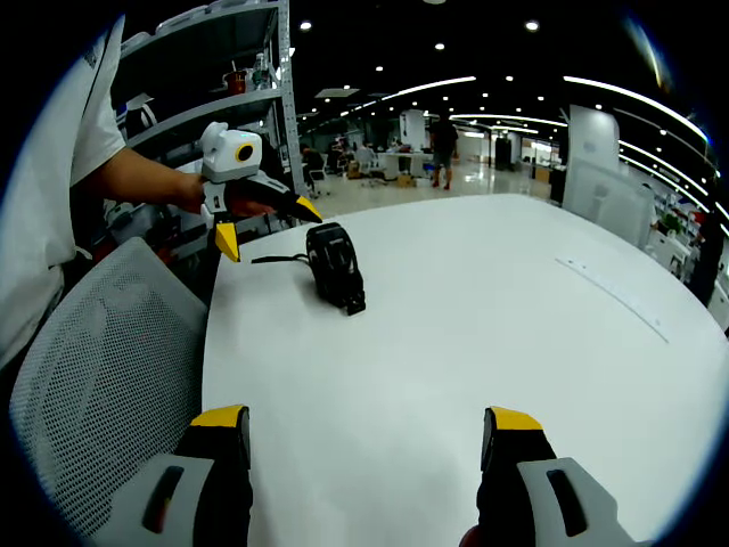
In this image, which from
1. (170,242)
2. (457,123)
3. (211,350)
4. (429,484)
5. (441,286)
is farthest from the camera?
(457,123)

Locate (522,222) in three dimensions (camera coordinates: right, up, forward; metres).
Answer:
(0.402, 0.169, 0.524)

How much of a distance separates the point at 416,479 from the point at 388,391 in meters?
0.081

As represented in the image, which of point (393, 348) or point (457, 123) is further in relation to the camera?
point (457, 123)

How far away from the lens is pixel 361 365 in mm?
218

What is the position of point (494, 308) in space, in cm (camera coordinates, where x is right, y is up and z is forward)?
(15.4, -2.6, 26.6)

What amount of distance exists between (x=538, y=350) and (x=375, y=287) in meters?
0.220

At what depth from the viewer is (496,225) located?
51.1 centimetres

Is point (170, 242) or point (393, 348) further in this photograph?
point (170, 242)

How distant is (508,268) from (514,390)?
0.759 ft

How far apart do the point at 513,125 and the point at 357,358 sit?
22.286 feet

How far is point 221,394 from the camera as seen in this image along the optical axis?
188 mm

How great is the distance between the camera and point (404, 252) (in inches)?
16.33

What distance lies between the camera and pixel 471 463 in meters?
0.124

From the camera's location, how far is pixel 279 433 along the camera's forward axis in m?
0.156

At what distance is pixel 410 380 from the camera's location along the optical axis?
19.8 cm

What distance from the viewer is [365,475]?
0.127 m

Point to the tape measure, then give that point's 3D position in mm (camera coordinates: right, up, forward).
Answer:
[336,266], at (-37, 25, 278)
